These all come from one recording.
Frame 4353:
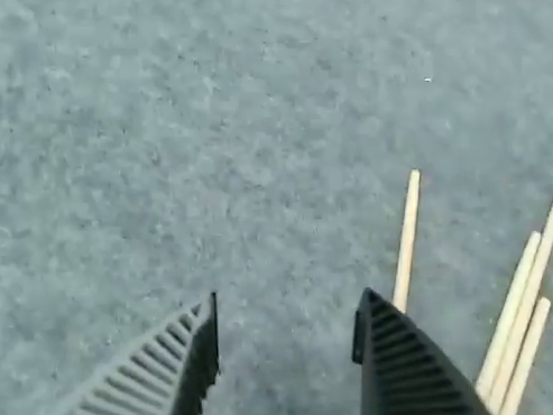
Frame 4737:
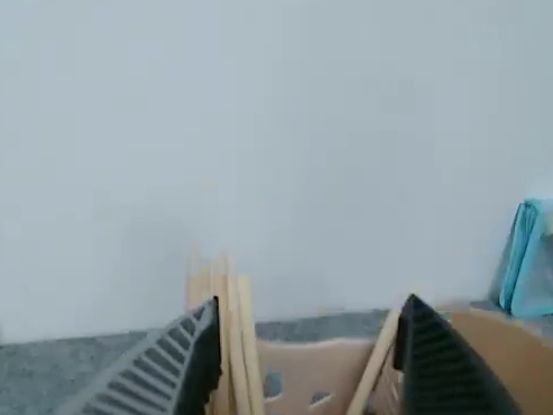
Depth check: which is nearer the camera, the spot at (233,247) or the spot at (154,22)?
spot at (154,22)
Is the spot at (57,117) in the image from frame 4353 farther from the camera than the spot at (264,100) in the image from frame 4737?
No.
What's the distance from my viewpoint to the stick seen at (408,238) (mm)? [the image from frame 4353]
210
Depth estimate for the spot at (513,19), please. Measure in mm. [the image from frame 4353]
287
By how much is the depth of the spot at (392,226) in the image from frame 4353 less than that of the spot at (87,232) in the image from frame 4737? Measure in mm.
165
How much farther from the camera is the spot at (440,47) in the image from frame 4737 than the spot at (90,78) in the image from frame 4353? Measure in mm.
149
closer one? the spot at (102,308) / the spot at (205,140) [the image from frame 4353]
spot at (102,308)
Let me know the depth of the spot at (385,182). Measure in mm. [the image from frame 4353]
221
